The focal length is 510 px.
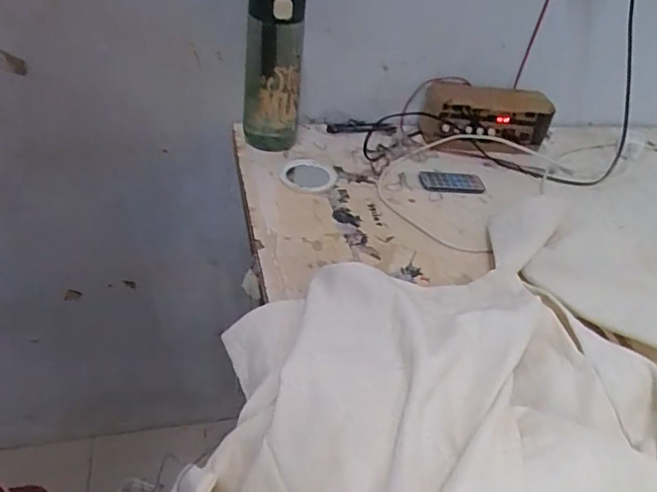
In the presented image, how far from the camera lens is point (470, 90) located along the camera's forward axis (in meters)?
0.80

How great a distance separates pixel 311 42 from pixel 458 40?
0.741 feet

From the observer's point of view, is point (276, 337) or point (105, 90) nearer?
point (276, 337)

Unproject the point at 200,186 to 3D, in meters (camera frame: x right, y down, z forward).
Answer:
(-0.210, -0.097, 0.831)

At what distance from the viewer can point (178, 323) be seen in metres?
0.95

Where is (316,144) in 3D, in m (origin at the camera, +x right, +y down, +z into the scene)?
(-0.017, -0.152, 0.755)

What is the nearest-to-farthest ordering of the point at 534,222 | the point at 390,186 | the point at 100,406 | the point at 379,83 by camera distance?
1. the point at 534,222
2. the point at 390,186
3. the point at 379,83
4. the point at 100,406

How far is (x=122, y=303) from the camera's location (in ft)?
3.00

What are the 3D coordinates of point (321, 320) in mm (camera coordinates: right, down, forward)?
(-6, 59, 401)

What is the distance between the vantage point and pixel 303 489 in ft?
1.07

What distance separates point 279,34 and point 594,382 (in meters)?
0.52

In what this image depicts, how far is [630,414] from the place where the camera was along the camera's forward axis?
1.273 ft

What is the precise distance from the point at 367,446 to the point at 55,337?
78.8cm

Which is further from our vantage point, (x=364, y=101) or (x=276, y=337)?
(x=364, y=101)

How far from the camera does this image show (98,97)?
0.75m

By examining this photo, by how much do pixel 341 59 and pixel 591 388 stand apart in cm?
61.5

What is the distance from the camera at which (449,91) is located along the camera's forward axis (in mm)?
799

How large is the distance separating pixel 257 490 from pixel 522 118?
66.6cm

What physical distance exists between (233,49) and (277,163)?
183 millimetres

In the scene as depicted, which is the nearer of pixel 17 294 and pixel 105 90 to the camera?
pixel 105 90

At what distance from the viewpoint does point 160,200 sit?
2.769 feet

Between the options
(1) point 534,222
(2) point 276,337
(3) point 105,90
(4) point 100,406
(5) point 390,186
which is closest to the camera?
(2) point 276,337

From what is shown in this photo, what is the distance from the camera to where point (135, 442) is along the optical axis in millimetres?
1151
